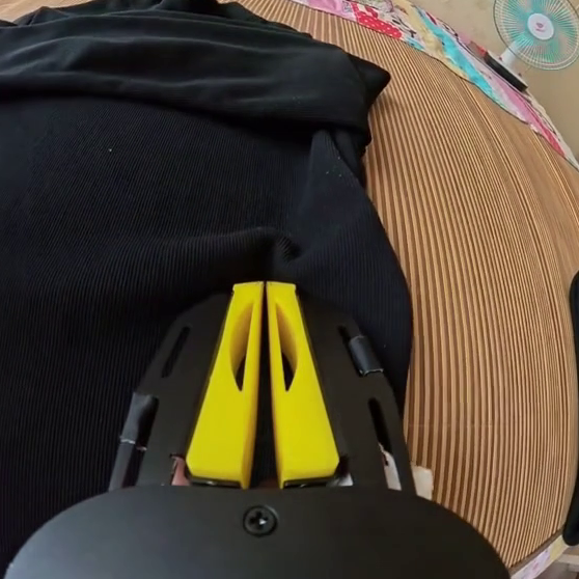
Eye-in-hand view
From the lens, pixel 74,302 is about 11.4 cm away.
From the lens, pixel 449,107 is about 38.4 cm away.
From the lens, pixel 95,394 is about 10.9 cm away.
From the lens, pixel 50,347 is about 10.6 cm away.
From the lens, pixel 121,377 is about 11.7 cm away.
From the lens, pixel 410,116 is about 31.7 cm away.
